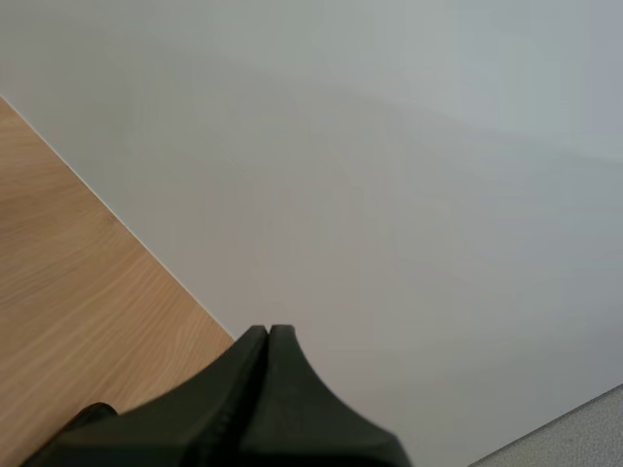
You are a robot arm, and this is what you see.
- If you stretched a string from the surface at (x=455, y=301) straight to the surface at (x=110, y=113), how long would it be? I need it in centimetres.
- Looks like 41.6 centimetres.
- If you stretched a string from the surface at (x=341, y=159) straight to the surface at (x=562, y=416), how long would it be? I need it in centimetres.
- Looks like 42.7 centimetres.
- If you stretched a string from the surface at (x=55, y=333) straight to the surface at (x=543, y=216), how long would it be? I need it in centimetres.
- Looks like 45.3 centimetres.
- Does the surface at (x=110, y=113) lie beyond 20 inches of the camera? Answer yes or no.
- No
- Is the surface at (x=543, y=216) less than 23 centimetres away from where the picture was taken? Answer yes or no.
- No
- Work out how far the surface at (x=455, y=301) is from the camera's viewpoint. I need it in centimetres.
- About 42.5 centimetres.
